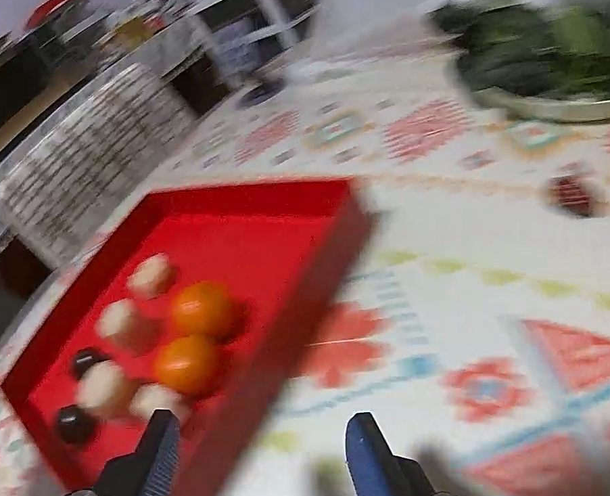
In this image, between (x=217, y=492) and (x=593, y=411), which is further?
(x=217, y=492)

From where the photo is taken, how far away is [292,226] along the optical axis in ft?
0.957

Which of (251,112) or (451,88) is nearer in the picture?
(451,88)

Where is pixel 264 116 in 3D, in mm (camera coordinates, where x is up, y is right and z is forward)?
(161, -46, 488)

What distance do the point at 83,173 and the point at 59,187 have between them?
49 mm

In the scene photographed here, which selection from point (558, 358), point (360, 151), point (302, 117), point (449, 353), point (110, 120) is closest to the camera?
point (558, 358)

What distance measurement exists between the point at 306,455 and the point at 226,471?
3.9 centimetres

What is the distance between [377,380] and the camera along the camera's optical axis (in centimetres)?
18.3

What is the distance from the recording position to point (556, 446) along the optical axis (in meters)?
0.127

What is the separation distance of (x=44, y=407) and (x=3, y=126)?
1.179 metres

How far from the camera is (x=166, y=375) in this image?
0.661 feet

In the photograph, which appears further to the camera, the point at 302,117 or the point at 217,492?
the point at 302,117

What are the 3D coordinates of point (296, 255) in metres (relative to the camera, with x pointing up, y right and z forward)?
(-0.005, -0.005, 0.268)

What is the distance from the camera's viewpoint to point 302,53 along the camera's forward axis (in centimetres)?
64.5

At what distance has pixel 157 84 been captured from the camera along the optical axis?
2.477 ft

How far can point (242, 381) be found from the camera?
0.174 metres

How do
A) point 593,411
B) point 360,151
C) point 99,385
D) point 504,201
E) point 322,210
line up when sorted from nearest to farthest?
point 593,411
point 99,385
point 504,201
point 322,210
point 360,151

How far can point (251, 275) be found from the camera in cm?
27.2

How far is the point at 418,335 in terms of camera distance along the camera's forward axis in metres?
0.191

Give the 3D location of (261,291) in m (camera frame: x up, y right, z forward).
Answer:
(-0.027, -0.027, 0.256)

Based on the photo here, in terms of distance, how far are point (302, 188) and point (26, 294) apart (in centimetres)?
159.2

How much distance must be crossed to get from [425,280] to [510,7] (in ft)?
0.811

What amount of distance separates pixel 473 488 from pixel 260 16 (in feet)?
5.089
